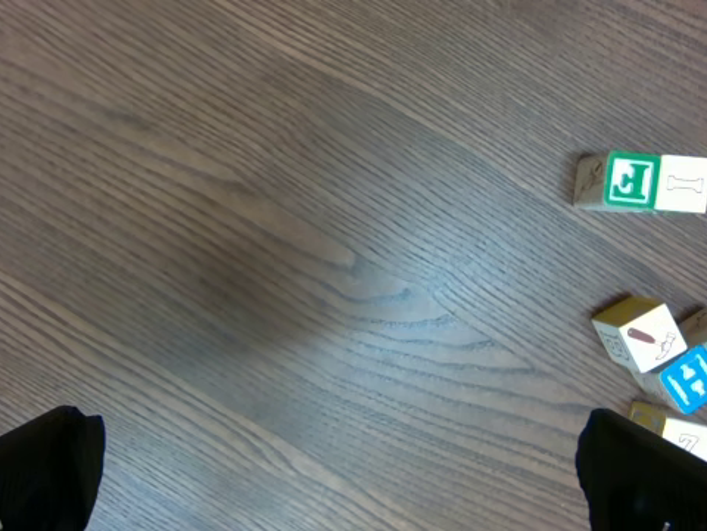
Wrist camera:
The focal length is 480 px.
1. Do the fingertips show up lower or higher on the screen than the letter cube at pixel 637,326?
Lower
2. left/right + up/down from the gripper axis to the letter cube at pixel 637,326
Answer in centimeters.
17.9 cm right, then 7.7 cm down
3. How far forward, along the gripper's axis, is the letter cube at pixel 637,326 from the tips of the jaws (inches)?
About 6.2 in
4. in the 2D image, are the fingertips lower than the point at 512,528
No
